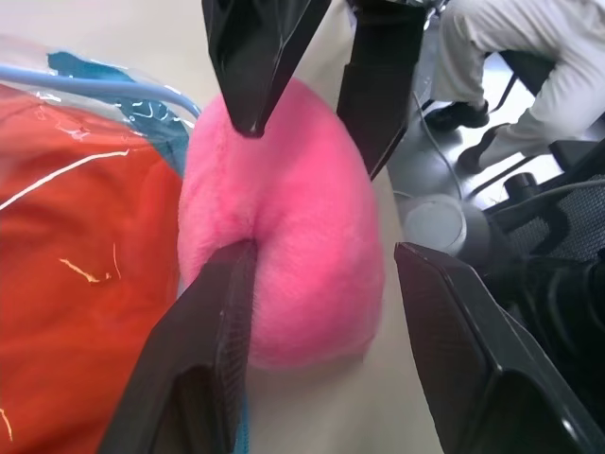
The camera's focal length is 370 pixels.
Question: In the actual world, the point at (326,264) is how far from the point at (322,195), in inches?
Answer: about 0.7 in

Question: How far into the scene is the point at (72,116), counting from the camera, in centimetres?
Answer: about 14.2 cm

